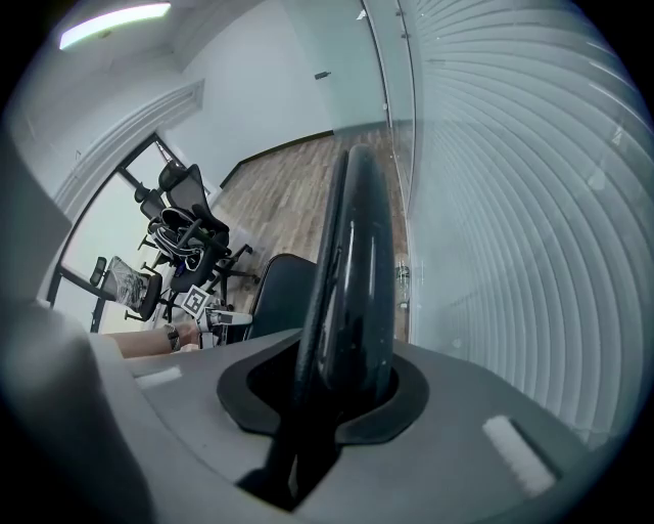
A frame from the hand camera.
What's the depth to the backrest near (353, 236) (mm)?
Around 64 millimetres.
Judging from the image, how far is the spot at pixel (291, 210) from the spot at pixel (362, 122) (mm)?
Looks like 1763 millimetres.
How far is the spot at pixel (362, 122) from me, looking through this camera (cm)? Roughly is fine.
Depth: 184 centimetres.
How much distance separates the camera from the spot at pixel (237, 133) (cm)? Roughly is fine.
213 centimetres, roughly.
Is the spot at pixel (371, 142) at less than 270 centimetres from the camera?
yes
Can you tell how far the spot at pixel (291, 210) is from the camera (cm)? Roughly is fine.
That's 149 centimetres.
